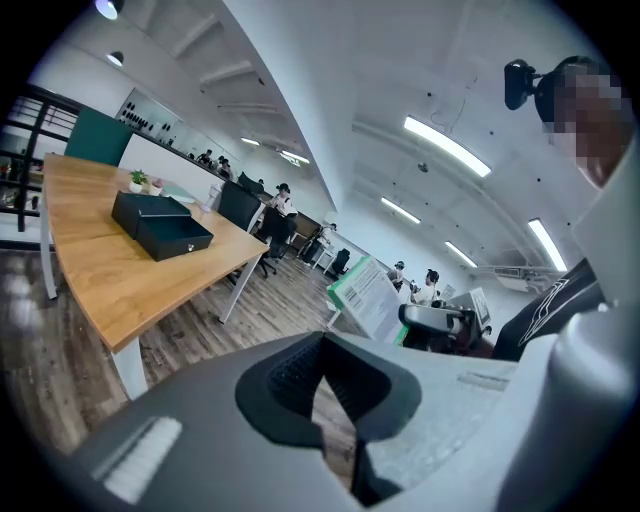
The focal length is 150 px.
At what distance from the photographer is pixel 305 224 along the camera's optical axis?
5.165 meters

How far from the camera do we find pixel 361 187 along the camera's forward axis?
15.748ft

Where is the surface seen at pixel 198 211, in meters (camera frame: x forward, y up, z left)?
(0.722, 0.265, 0.720)

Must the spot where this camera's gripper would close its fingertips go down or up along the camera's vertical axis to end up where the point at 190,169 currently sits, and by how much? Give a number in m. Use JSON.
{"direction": "up", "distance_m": 0.795}

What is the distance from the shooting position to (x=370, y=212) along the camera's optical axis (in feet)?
16.275

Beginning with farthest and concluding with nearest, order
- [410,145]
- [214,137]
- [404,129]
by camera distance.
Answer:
[214,137] > [410,145] > [404,129]

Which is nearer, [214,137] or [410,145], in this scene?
[410,145]

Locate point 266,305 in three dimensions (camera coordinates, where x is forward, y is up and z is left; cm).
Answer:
(170.8, -58.8, 66.1)

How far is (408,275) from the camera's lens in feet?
15.546

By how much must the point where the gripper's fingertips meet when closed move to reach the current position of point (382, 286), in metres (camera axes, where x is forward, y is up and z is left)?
(0.069, 0.016, -0.068)

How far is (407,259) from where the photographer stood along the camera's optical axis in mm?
4741

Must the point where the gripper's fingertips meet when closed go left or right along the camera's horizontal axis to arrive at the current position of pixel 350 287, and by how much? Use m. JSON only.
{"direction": "right", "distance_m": 0.023}

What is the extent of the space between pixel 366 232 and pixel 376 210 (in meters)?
0.852

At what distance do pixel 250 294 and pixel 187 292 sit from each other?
1.563m

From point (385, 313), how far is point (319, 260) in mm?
4866

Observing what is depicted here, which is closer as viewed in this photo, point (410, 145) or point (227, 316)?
point (227, 316)

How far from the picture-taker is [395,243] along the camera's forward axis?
481.5cm

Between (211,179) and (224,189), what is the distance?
0.179 metres

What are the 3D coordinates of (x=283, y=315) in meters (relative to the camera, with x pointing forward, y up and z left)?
(1.743, -0.719, 0.464)

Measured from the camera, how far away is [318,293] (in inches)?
126.09

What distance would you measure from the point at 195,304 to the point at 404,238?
17.963 ft

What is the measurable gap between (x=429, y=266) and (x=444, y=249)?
78.8 cm

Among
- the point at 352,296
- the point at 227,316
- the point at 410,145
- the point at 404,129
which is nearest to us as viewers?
the point at 352,296

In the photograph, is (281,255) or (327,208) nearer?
(281,255)

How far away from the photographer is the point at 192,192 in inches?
42.01

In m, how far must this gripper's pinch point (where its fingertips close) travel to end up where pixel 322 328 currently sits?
2.097

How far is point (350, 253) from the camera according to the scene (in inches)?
201.98
